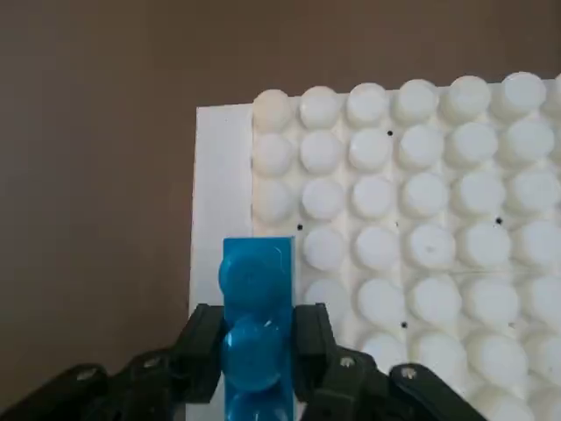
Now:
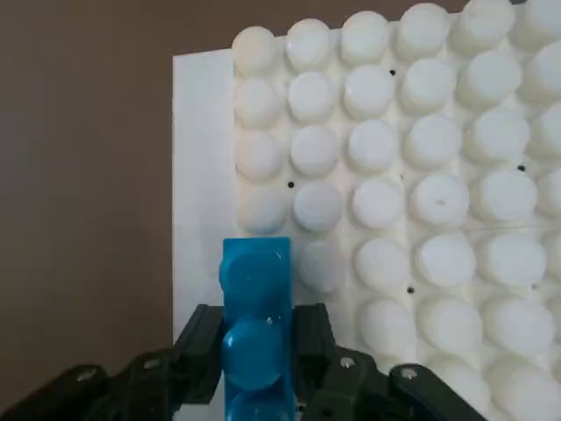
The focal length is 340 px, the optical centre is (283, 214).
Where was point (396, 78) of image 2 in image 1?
[393, 139]
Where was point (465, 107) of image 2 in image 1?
[451, 166]
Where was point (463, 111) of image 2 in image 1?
[449, 171]
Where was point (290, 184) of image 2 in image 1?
[299, 227]
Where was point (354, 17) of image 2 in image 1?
[359, 86]
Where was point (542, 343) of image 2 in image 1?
[517, 375]
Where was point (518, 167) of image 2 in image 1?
[496, 221]
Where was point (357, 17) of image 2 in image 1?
[361, 87]
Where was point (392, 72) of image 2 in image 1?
[389, 133]
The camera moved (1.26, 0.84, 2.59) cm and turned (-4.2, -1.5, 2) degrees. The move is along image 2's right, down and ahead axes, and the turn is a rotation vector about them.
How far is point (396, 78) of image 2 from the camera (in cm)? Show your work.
In image 1: (393, 139)
Lens distortion: small
Corrected for the turn = (393, 139) rotated by (4.2, 1.5, -2) degrees = (402, 107)
Parallax in y = 107 - 78 = 29 px
Pixels from centre = 107 - 214 = -107 px
Depth = (focal length * move down - pixels from centre * move ahead) / parallax = (340 * 0.84 - (-107) * 2.59) / 29 = (285.6 - (-277.13)) / 29 = 562.73 / 29 = 19.4 cm
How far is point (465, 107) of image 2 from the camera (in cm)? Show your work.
In image 1: (451, 166)
Lens distortion: small
Corrected for the turn = (451, 166) rotated by (4.2, 1.5, -2) degrees = (462, 133)
Parallax in y = 133 - 107 = 26 px
Pixels from centre = 133 - 214 = -81 px
Depth = (focal length * move down - pixels from centre * move ahead) / parallax = (340 * 0.84 - (-81) * 2.59) / 26 = (285.6 - (-209.79)) / 26 = 495.39 / 26 = 19.1 cm
